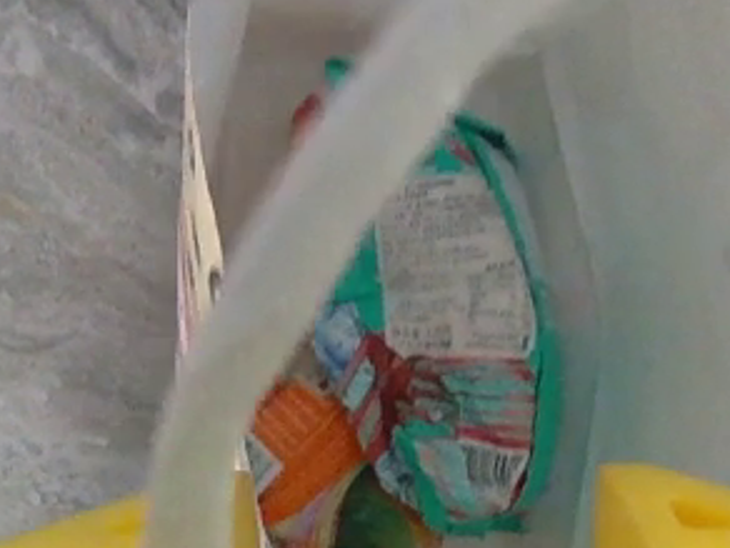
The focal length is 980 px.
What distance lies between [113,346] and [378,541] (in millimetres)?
123

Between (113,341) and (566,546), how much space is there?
0.188 meters

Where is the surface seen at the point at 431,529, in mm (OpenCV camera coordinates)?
(20, 74, 300)

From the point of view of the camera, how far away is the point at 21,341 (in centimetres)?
35.1

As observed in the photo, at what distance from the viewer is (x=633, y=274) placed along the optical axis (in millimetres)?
316

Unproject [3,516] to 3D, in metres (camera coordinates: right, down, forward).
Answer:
(-0.121, 0.080, 0.345)

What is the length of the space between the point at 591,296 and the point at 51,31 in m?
0.220

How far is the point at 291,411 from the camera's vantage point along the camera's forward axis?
29.5 cm

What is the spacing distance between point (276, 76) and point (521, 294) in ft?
0.460

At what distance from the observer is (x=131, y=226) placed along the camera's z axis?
36.3 centimetres

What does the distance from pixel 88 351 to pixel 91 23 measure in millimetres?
121

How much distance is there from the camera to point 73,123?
0.361 metres

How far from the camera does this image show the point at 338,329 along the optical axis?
0.296 meters

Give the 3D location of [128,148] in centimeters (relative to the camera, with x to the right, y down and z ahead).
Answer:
(-8.7, -4.7, 36.5)

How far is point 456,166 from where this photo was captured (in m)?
0.297

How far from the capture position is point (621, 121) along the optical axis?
0.304 m

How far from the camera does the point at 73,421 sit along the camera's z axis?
0.353 m
